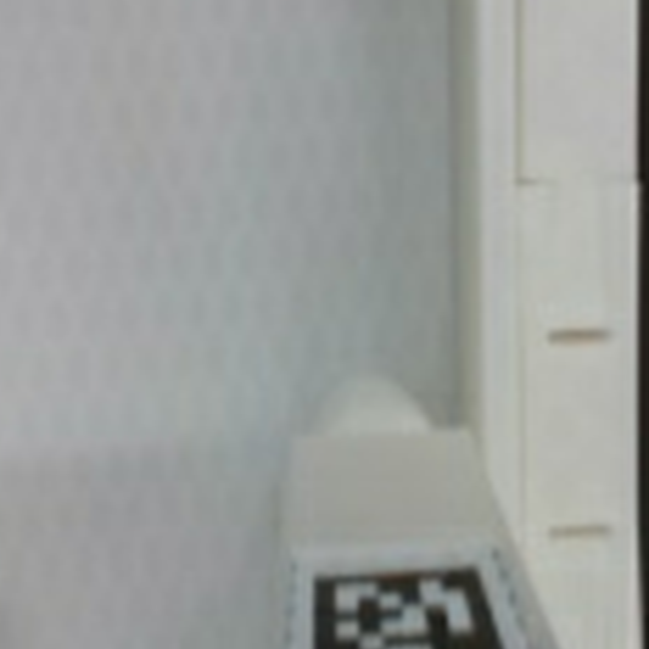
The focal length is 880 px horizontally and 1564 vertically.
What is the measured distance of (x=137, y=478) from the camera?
0.182 metres

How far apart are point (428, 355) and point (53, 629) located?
83mm

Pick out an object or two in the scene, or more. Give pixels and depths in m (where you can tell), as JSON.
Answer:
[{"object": "leg", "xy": [416, 506]}, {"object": "tabletop", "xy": [69, 170], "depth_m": 0.179}]

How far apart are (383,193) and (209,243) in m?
0.036

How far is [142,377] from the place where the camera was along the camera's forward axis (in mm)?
181

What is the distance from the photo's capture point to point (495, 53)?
0.154 m

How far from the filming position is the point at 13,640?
18.2 centimetres

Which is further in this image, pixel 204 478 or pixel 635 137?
pixel 204 478

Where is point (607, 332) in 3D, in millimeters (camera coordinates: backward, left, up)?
(-155, -50, -1)

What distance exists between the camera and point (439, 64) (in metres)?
0.180

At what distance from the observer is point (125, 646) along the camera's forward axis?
18.3 centimetres

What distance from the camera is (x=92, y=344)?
18.1 centimetres

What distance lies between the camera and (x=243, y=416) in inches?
7.18

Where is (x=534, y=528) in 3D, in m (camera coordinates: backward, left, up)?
(-0.158, -0.038, -0.021)

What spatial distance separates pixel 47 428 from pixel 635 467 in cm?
11.4

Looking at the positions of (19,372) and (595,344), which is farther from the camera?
(19,372)
